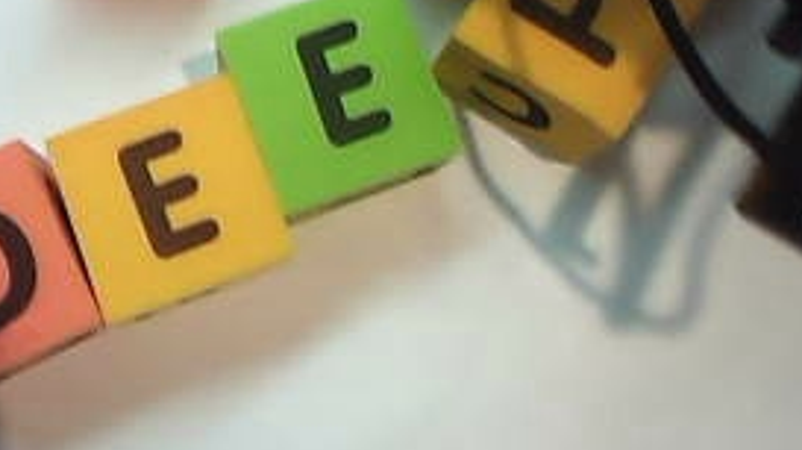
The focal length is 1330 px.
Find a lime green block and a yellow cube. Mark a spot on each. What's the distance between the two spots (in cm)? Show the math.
Lime green block: pixel (348, 110), depth ~ 33.8 cm
Yellow cube: pixel (171, 195), depth ~ 33.3 cm
Offset in the image plane ~ 4.9 cm
Depth offset = 33.8 - 33.3 = 0.5 cm
Straight-line distance = sqrt(offset in the image plane**2 + depth offset**2) = sqrt(4.9**2 + 0.5**2) = 4.9 cm
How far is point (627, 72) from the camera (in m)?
0.339
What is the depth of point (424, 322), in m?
0.377
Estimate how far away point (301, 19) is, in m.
0.343
